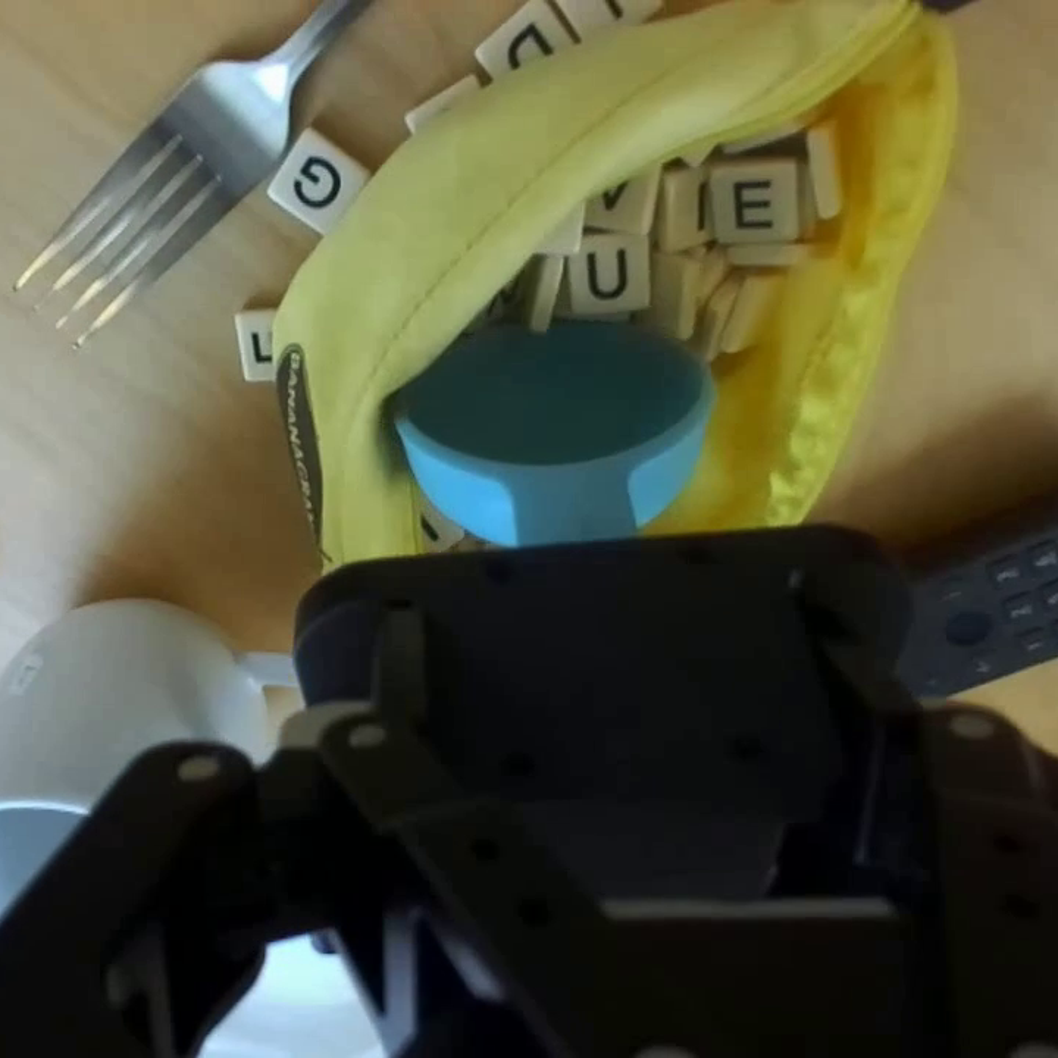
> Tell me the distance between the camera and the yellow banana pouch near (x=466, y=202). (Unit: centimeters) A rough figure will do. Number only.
21
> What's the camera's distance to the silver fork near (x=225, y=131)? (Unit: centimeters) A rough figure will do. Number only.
25
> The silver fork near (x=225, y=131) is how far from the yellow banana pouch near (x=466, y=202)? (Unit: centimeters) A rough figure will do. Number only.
7
